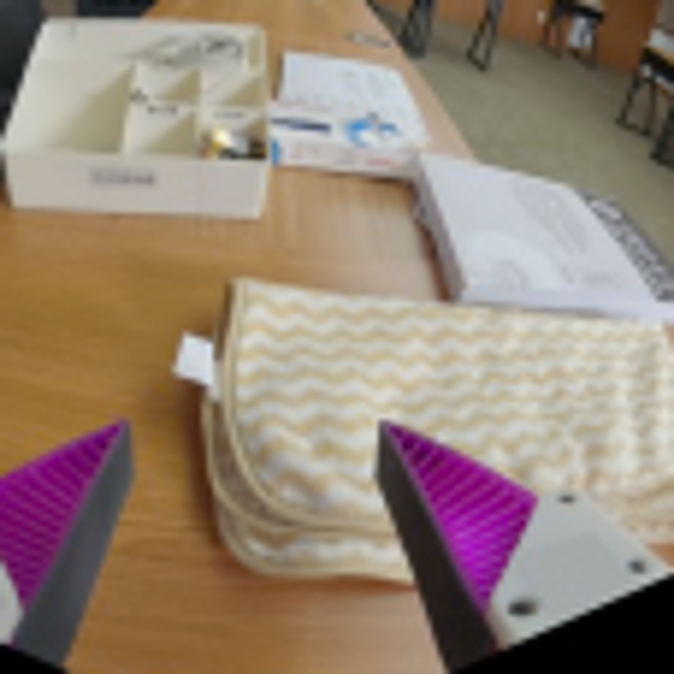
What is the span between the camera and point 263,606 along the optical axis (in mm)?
214

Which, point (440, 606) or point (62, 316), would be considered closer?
point (440, 606)

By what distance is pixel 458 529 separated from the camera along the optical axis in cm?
10.3

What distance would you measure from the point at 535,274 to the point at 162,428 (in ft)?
0.971

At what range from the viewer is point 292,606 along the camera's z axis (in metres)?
0.218

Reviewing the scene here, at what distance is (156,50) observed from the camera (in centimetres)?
39.7

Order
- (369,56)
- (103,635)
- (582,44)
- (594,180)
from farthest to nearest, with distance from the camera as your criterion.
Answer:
(582,44), (594,180), (369,56), (103,635)

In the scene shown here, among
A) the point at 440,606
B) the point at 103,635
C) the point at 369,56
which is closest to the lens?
the point at 440,606

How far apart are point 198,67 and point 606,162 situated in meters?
3.171

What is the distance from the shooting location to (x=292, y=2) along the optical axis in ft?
3.285

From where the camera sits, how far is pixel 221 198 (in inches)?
15.33

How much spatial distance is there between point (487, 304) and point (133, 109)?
316mm

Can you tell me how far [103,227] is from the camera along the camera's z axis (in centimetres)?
36.2

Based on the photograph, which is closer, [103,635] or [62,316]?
[103,635]

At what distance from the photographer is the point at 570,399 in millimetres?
308

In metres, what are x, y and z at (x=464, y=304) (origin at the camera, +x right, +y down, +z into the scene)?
(0.095, -0.021, 0.377)

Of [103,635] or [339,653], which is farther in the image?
[339,653]

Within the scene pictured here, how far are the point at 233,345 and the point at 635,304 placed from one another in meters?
0.345

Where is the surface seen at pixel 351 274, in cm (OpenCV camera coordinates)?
(1.2, -4.6, 38.8)

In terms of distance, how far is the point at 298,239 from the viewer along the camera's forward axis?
40.3 centimetres

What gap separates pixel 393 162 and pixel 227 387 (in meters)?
0.322

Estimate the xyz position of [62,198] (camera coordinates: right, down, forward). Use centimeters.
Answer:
(-21.6, -10.4, 35.7)

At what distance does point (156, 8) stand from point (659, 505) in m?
1.082
